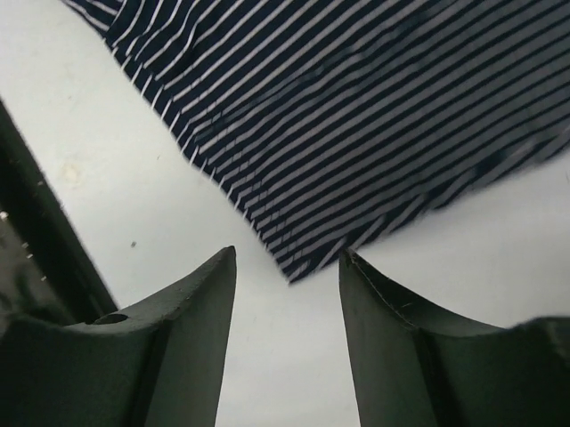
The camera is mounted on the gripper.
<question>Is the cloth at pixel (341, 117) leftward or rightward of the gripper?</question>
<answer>Pretty sure it's right.</answer>
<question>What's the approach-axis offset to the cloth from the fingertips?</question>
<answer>About 5.6 centimetres.</answer>
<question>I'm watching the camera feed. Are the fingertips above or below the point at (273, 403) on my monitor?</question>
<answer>In the picture, the fingertips are above the point at (273, 403).</answer>
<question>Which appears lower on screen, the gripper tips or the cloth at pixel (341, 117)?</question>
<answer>In the photo, the gripper tips appear lower than the cloth at pixel (341, 117).</answer>
